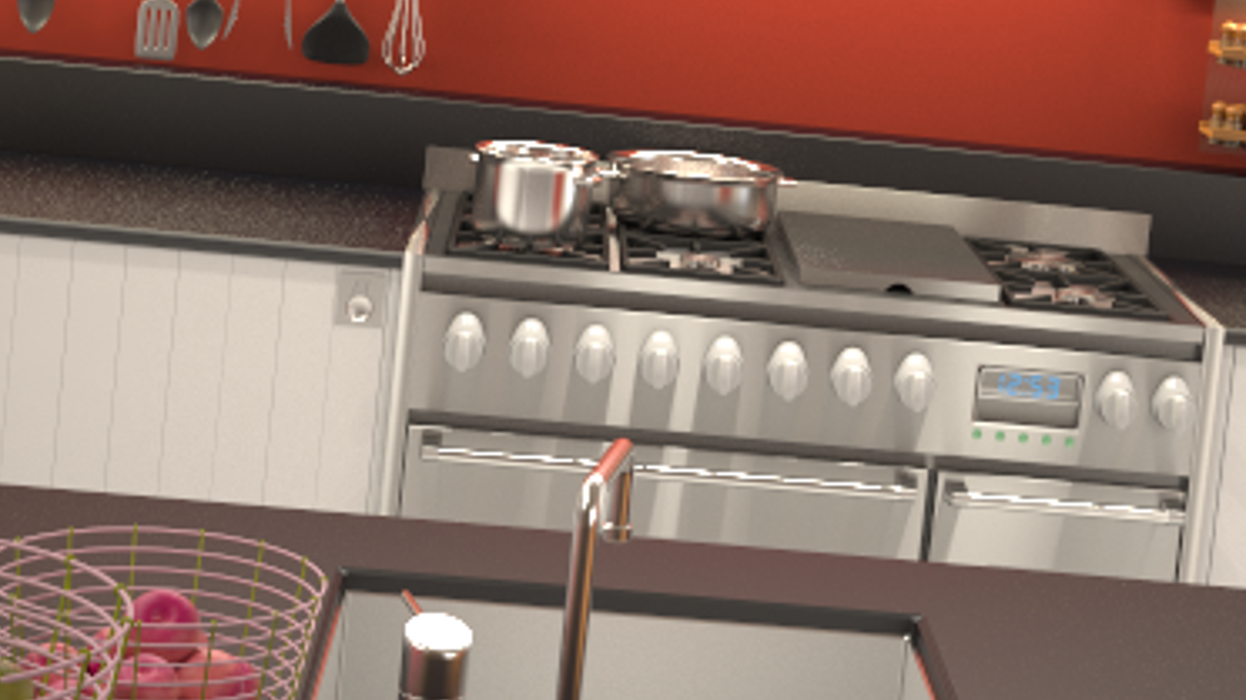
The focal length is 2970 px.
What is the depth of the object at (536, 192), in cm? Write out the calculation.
Opposite edges: (474, 181), (602, 181)
Actual span ≈ 20.9 cm
Apparent span = 602 − 474 = 128 px
Distance = focal length × actual span ÷ apparent span = 2970 × 20.9 ÷ 128 = 484.9 cm
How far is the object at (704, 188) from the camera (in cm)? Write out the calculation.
Opposite edges: (607, 186), (776, 198)
Actual span ≈ 29.5 cm
Apparent span = √((776 − 607)² + (198 − 186)²) = 169 px
Distance = focal length × actual span ÷ apparent span = 2970 × 29.5 ÷ 169 = 518.4 cm
